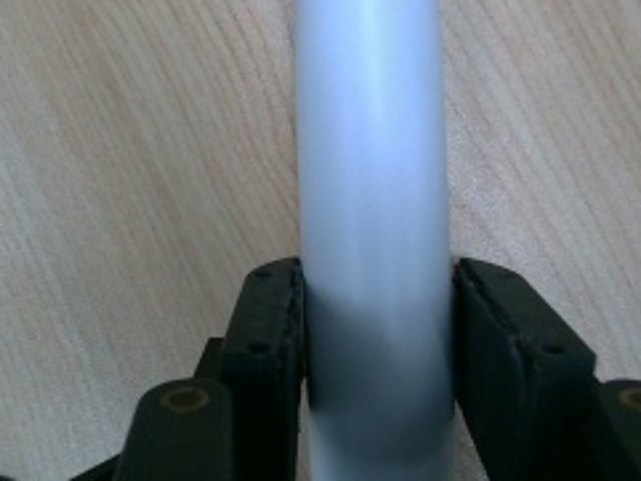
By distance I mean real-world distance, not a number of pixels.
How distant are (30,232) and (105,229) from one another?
0.049 feet

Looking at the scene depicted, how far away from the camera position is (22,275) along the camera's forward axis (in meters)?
0.114

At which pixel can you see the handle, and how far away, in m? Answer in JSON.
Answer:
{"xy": [373, 216], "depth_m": 0.081}

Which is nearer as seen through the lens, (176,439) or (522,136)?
(176,439)

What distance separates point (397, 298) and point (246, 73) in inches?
2.17

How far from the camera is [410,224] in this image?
0.082 metres

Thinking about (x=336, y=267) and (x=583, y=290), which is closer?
(x=336, y=267)

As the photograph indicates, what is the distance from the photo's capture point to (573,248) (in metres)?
0.108

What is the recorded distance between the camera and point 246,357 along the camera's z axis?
0.069 m

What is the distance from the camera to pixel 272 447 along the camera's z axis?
73 mm

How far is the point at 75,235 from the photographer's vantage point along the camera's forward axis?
0.370 ft

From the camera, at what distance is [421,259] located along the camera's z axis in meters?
0.082

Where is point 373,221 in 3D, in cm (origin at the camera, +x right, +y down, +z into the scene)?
(0.7, -0.3, 8.1)

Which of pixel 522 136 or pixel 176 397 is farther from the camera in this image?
pixel 522 136

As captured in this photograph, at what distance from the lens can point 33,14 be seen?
4.42 inches

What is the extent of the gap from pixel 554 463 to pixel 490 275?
28mm

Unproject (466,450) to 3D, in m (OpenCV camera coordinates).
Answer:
(0.028, 0.040, 0.108)

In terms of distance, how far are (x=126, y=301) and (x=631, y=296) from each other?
0.317ft
